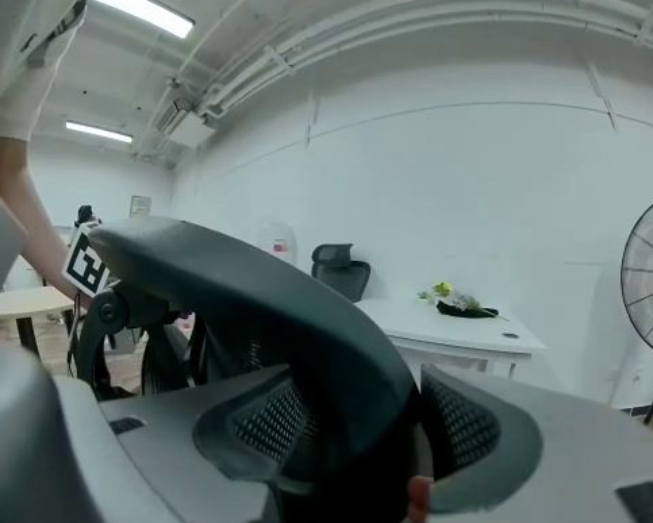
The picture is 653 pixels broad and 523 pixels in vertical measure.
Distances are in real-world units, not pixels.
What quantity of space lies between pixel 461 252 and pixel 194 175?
4.892 m

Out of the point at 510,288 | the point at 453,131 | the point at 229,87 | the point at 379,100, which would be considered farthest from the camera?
the point at 229,87

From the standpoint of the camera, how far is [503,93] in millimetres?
933

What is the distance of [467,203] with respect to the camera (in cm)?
113.6

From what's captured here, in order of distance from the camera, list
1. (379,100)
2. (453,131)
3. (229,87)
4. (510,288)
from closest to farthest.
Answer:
(510,288) → (453,131) → (379,100) → (229,87)

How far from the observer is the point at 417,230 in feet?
4.381

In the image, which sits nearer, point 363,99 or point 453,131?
point 453,131

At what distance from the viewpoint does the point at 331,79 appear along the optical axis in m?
1.880

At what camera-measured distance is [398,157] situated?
142.7 cm

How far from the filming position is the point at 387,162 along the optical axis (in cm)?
147.9

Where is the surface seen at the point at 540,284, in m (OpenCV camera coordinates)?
(1.306, 0.151, 0.852)

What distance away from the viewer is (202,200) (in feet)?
11.251

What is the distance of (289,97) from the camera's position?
224.5 cm

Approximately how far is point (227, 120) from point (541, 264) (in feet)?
15.541

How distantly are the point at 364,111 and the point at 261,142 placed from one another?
149.1 cm

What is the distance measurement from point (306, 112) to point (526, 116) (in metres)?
2.155

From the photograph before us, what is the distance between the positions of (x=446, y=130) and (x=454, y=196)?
554 millimetres

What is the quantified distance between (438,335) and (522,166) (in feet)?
4.200

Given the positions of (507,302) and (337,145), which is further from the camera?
(337,145)

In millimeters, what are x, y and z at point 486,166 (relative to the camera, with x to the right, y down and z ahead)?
(1068, -657, 1056)

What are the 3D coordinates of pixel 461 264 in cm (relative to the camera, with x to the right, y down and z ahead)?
(87.8, 2.0, 115.1)

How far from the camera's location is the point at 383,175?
1.495 meters

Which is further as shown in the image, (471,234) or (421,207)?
(421,207)
